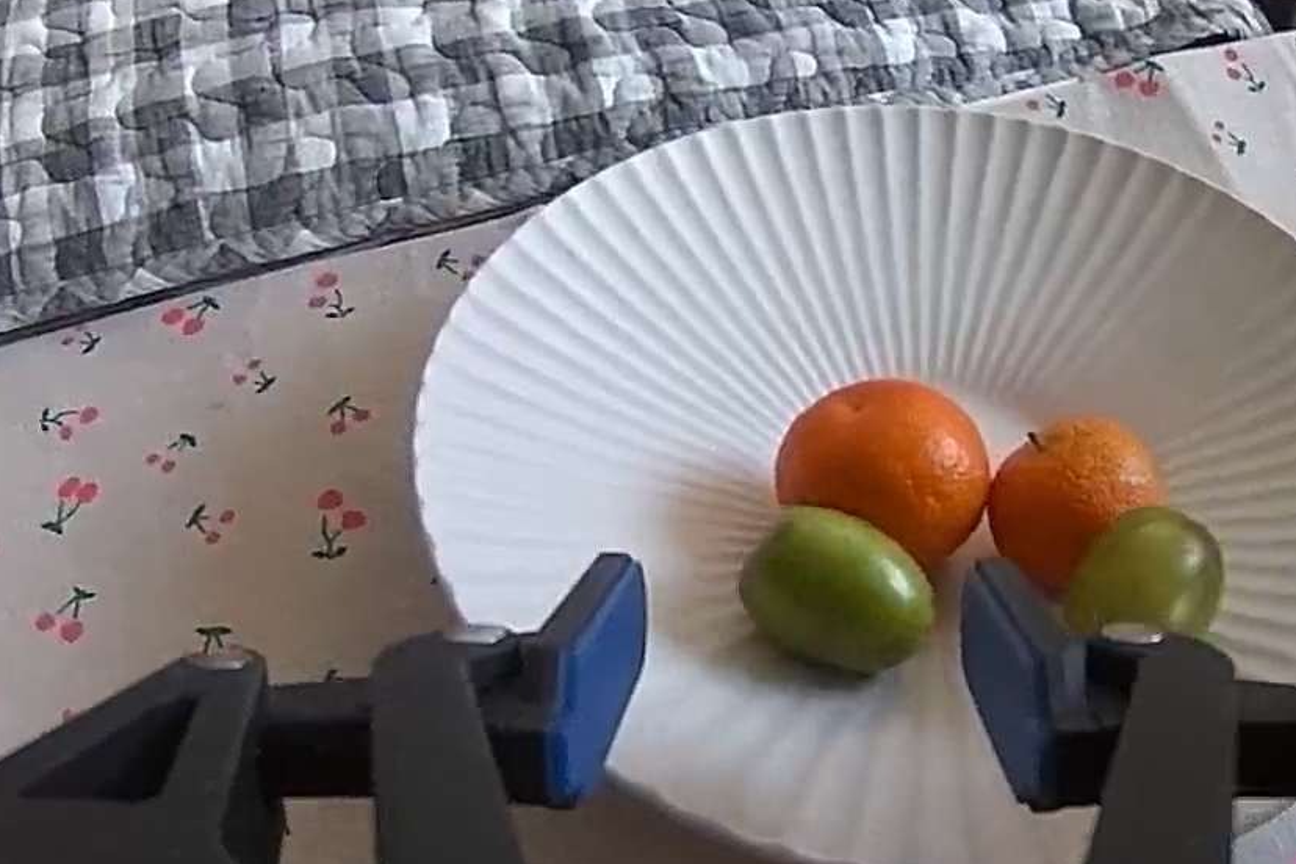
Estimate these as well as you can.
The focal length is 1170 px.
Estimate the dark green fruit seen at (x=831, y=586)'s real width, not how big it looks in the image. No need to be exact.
3 centimeters

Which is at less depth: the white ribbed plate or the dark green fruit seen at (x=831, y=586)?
The dark green fruit

